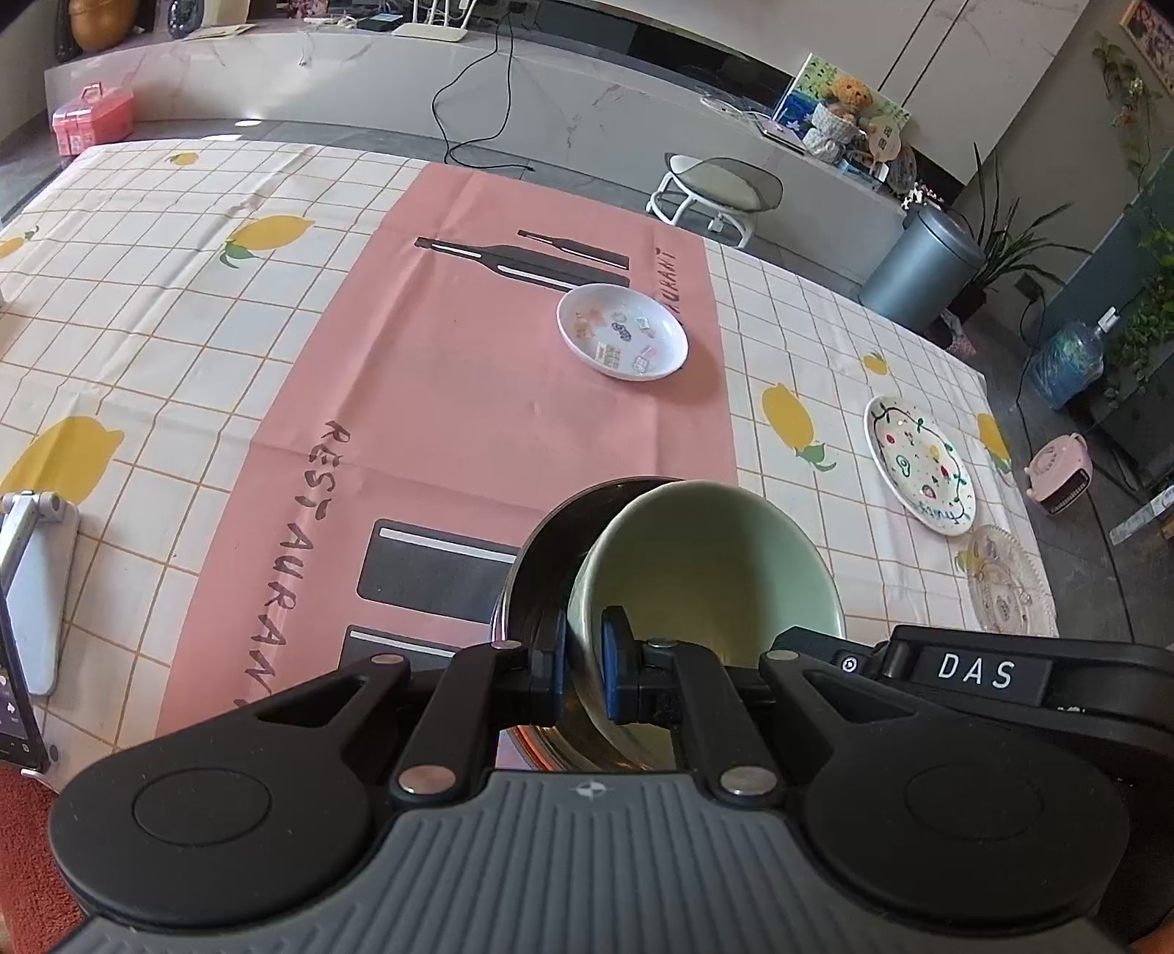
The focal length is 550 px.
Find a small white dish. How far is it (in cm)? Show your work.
Location: (621, 332)
Opposite edges: (557, 310), (686, 356)
Span in pixels = √((686 − 557)² + (356 − 310)²) = 137 px
Physical span ≈ 9.6 cm
Depth = focal length × physical span / span in pixels = 550 × 9.6 / 137 = 38.5 cm
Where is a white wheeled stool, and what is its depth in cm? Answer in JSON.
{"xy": [731, 190], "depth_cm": 114.1}
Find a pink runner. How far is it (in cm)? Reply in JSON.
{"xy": [438, 402], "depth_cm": 30.8}
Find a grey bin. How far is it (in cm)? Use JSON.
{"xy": [935, 256], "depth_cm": 118.8}
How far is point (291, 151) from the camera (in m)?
0.413
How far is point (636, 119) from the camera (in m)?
1.187
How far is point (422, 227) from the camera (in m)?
0.391
